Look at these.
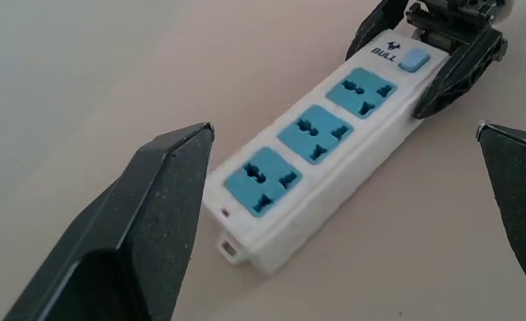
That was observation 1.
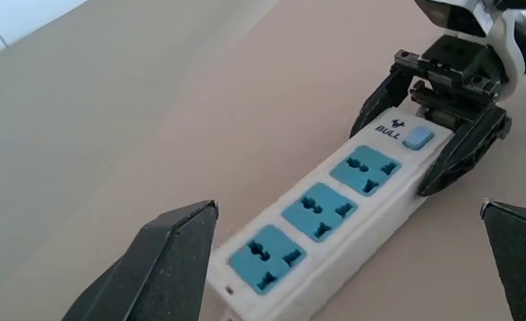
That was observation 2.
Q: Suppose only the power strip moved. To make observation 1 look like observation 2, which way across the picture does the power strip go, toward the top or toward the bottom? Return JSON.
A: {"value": "toward the bottom"}
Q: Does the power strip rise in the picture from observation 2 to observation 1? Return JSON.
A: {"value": "yes"}
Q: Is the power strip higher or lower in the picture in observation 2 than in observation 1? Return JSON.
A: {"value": "lower"}
